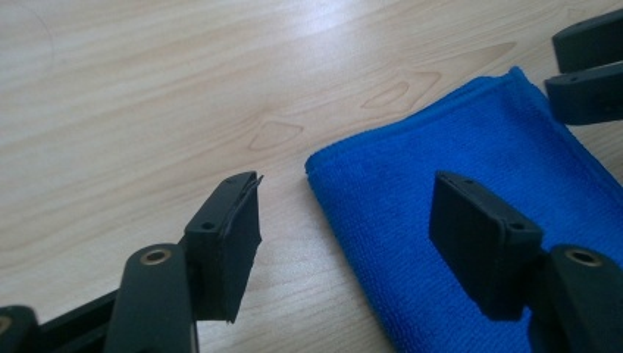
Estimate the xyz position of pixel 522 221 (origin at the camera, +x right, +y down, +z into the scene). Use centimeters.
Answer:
(4.7, 1.0, 7.1)

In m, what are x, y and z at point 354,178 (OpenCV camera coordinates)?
(0.020, 0.001, 0.146)

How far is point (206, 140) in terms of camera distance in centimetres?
16.4

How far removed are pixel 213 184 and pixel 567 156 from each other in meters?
0.19

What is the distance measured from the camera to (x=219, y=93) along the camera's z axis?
0.585 feet

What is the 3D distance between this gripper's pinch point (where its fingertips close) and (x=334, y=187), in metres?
0.03

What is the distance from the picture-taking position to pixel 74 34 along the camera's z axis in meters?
0.19

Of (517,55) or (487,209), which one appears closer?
(487,209)

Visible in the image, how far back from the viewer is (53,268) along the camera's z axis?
0.427 ft

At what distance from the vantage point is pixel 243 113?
6.85 inches

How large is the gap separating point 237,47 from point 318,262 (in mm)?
138

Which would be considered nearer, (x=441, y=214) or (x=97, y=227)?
(x=441, y=214)

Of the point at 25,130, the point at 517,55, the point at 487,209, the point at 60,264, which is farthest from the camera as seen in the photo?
the point at 517,55

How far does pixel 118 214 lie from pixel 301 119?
0.329 feet

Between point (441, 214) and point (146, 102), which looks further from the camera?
point (146, 102)

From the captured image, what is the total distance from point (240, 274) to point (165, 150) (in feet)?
0.34

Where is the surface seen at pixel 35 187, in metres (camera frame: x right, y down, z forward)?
(-0.126, 0.005, 0.144)

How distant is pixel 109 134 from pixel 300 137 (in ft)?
0.32

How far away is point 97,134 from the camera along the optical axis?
15.9 centimetres

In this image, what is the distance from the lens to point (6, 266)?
0.13m

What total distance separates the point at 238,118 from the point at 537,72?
0.20 m

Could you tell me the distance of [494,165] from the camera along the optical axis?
16.8 cm

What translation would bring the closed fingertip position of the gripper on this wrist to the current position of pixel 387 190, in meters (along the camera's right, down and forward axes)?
(0.025, -0.001, 0.032)

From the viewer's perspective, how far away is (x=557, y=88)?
0.14 metres

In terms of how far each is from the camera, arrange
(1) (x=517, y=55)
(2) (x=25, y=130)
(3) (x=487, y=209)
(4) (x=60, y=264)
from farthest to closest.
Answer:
(1) (x=517, y=55) → (2) (x=25, y=130) → (4) (x=60, y=264) → (3) (x=487, y=209)

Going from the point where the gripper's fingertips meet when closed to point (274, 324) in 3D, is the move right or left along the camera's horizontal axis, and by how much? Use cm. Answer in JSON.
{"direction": "left", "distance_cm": 2.5}

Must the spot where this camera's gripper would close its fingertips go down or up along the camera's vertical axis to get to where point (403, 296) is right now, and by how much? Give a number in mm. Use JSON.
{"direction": "down", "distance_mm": 42}
